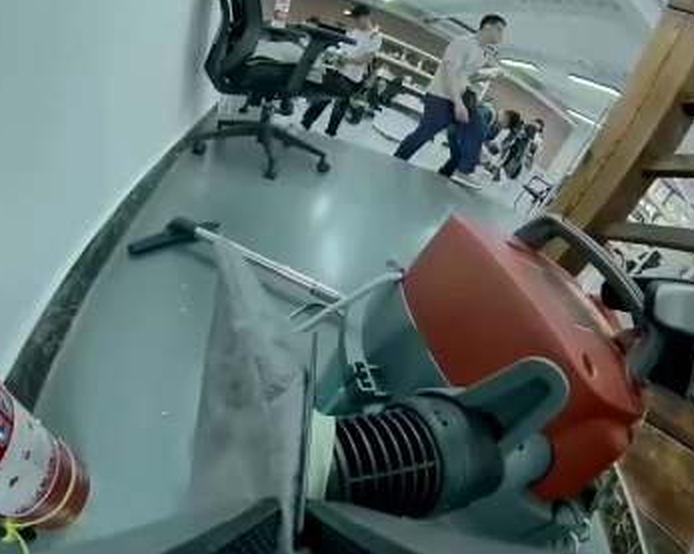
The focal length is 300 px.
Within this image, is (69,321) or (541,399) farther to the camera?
(69,321)

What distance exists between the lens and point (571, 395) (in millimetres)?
129

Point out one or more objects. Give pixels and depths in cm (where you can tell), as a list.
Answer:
- red vacuum cleaner (531, 333): 14.4 cm
- office chair (249, 33)

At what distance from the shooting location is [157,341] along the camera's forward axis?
50.4cm

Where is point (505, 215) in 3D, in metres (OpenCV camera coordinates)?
(1.540, -0.649, 2.961)

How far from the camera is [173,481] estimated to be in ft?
1.071

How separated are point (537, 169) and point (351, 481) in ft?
19.518

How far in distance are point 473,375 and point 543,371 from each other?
56mm

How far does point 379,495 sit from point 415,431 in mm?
32

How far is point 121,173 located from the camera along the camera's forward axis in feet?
2.174

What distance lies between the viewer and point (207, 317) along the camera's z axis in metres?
0.598

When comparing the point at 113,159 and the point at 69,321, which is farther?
the point at 113,159

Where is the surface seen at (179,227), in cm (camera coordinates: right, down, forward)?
(-42.3, -14.7, 71.9)

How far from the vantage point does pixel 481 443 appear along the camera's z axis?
120 millimetres

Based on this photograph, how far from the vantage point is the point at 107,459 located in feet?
1.003

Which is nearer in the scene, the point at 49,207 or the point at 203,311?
the point at 49,207

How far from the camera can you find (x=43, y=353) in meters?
0.347

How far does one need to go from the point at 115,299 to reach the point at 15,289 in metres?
0.250
